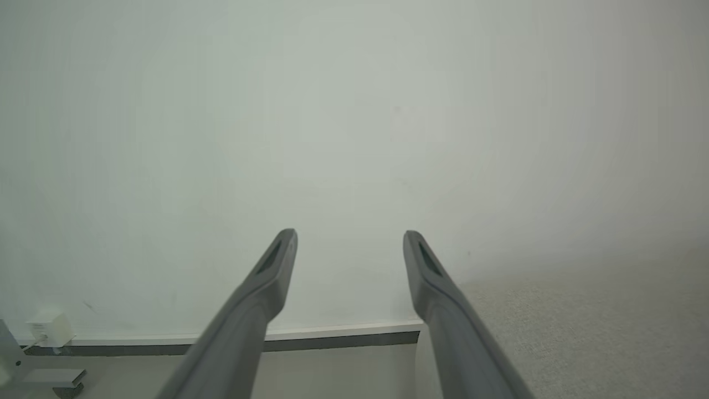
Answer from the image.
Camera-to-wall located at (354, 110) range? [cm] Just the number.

53.6

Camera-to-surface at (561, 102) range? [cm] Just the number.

51.0

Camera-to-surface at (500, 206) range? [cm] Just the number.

59.4

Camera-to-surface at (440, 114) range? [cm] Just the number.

53.1

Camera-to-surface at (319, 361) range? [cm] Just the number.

72.1

